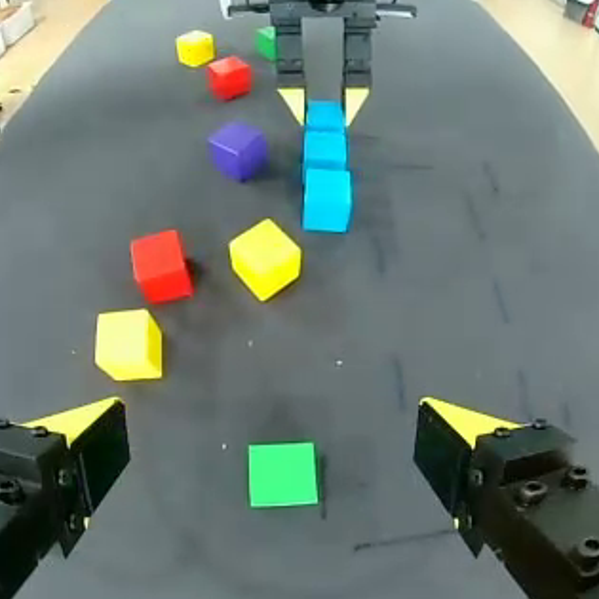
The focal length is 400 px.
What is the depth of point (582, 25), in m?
2.778
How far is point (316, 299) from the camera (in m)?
0.247
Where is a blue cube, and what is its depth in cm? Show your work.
Pixel: (326, 187)
Edge pixels: (327, 170), (327, 231)
Size in pixels = 231 − 170 = 61 px
True size ≈ 4.1 cm
Distance from the camera = focal length × true size / size in pixels = 400 × 4.1 / 61 = 26.9 cm
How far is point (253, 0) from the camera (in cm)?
51.6
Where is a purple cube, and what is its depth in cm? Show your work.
Pixel: (238, 145)
Edge pixels: (219, 131), (258, 170)
Size in pixels = √((258 − 219)² + (170 − 131)²) = 55 px
True size ≈ 4.2 cm
Distance from the camera = focal length × true size / size in pixels = 400 × 4.2 / 55 = 30.5 cm
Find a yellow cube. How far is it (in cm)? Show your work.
Pixel: (267, 259)
Edge pixels: (247, 231), (285, 286)
Size in pixels = √((285 − 247)² + (286 − 231)²) = 67 px
True size ≈ 4.0 cm
Distance from the camera = focal length × true size / size in pixels = 400 × 4.0 / 67 = 23.9 cm
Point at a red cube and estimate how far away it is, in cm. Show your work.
Pixel: (156, 257)
Edge pixels: (151, 236), (169, 301)
Size in pixels = √((169 − 151)² + (301 − 236)²) = 67 px
True size ≈ 4.0 cm
Distance from the camera = focal length × true size / size in pixels = 400 × 4.0 / 67 = 23.9 cm
